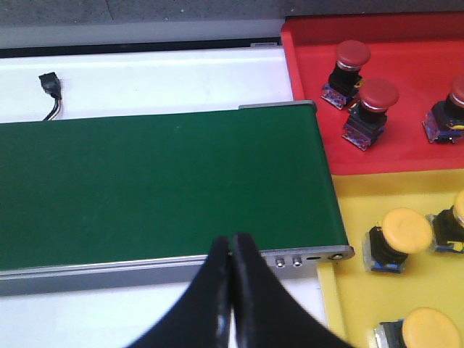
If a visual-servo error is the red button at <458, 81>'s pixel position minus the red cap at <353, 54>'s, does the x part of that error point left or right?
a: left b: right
b
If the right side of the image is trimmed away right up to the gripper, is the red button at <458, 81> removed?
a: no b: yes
b
